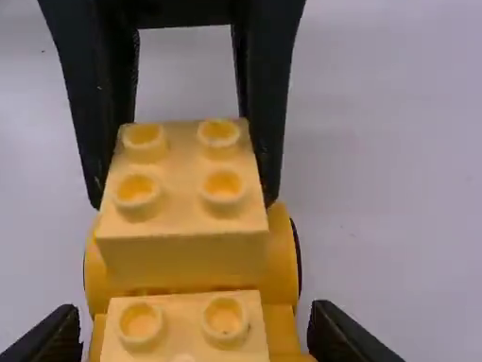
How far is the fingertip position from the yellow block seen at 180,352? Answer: Something like 0.024 metres.
